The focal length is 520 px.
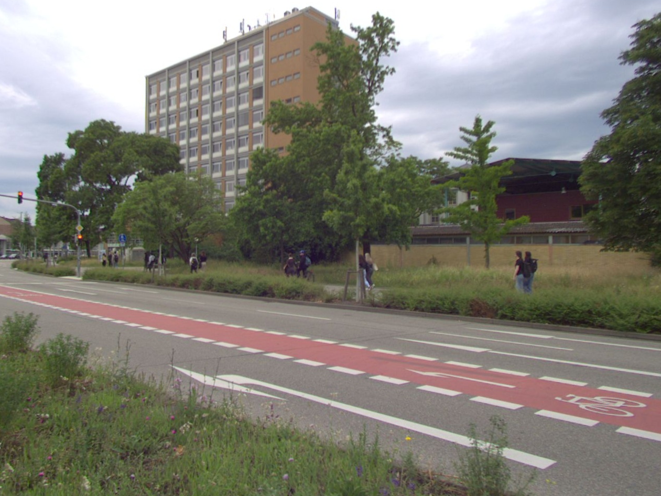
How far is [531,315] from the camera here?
45.8 feet

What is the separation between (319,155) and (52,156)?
190 feet

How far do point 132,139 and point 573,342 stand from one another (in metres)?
69.1

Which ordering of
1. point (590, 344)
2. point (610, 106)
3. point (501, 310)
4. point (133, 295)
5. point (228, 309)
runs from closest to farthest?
point (590, 344) < point (501, 310) < point (228, 309) < point (133, 295) < point (610, 106)

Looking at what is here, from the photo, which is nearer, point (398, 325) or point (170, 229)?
point (398, 325)

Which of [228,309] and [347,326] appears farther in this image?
[228,309]

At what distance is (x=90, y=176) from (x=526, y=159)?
51.2 m

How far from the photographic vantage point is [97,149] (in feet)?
222

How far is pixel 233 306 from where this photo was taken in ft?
58.1

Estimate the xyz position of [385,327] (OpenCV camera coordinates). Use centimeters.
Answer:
(126, 184, 1270)

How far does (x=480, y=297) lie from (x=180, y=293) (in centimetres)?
1437

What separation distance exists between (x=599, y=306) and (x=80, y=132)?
7073 centimetres

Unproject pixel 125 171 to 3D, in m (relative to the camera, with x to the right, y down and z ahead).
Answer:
(-27.13, -9.87, 66.13)

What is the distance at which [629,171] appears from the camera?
23272mm

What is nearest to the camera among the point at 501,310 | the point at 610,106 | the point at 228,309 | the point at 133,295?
the point at 501,310

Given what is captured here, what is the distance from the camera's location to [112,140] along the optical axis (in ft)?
237

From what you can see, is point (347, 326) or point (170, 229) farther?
point (170, 229)

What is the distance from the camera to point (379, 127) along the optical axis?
33985 millimetres

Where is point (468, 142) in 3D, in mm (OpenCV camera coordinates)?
(6743, -5097, 26848)

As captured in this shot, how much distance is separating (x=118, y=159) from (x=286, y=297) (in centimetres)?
5620

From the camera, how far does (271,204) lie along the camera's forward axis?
29638 mm

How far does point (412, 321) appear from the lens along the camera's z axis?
1446cm

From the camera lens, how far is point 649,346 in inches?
426
